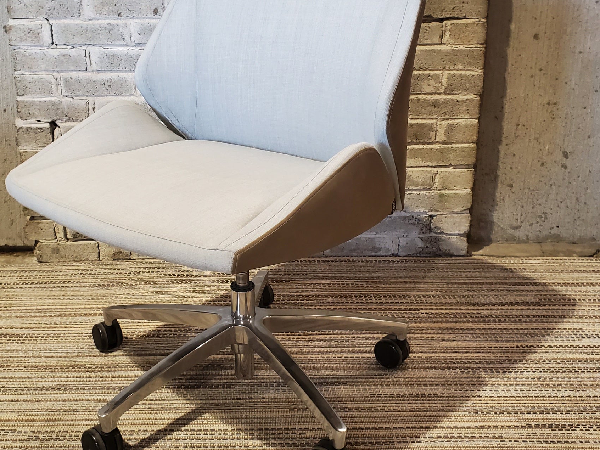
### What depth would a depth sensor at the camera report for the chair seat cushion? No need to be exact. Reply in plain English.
It's 1.6 m away.

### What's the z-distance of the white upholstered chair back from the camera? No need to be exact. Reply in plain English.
That's 1.8 m.

